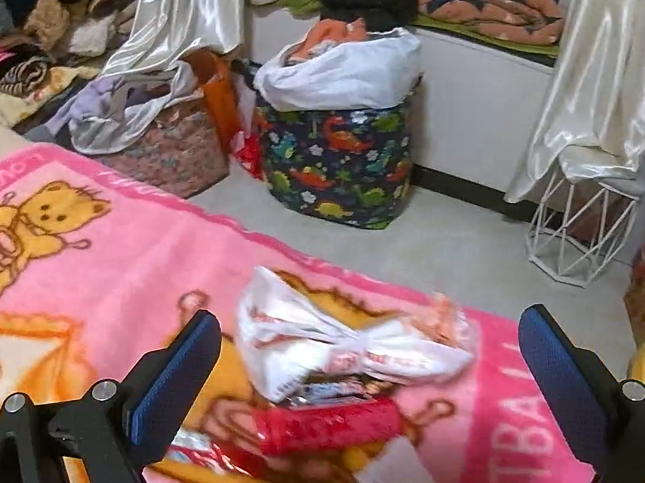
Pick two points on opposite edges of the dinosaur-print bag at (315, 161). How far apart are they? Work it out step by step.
Real size ≈ 49.2 cm
Opposite edges: (261, 161), (411, 161)
Size in pixels = 411 − 261 = 150 px
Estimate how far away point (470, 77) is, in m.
1.244
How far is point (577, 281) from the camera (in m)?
1.157
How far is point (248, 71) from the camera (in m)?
1.428
